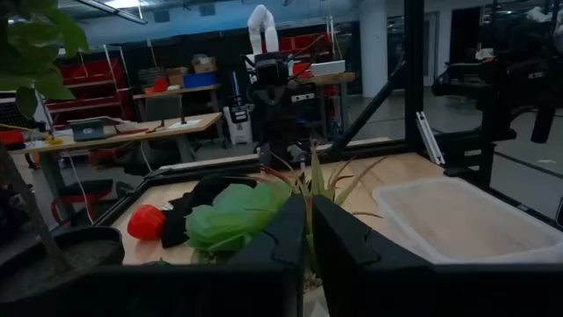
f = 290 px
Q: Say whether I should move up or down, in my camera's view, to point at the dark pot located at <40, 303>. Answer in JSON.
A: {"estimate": "down"}
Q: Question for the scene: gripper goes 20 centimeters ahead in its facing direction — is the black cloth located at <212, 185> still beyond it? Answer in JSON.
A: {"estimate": true}
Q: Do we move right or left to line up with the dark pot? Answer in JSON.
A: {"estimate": "left"}
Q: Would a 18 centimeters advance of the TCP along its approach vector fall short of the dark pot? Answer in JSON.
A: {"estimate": false}
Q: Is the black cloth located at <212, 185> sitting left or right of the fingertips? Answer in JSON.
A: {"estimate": "left"}
